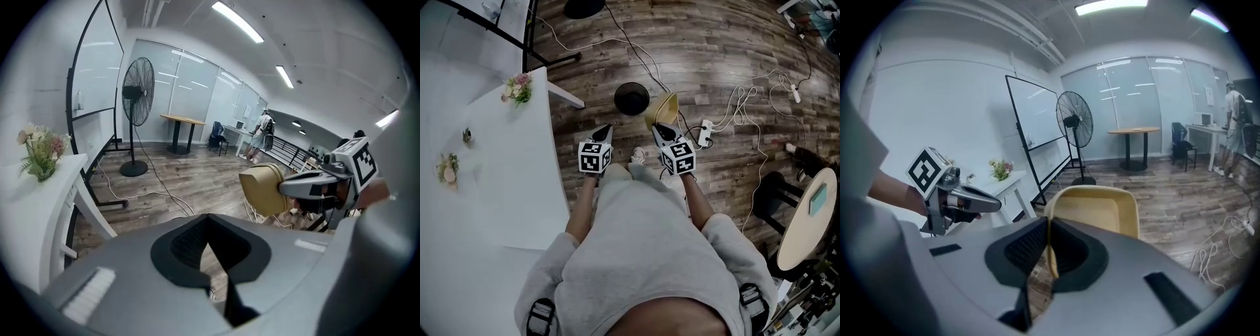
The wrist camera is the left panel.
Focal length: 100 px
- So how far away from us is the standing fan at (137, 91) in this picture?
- ~0.78 metres
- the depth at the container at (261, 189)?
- ~0.17 metres
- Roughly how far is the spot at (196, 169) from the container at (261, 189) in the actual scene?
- ~1.60 metres
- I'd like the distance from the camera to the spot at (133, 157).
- ~1.21 metres
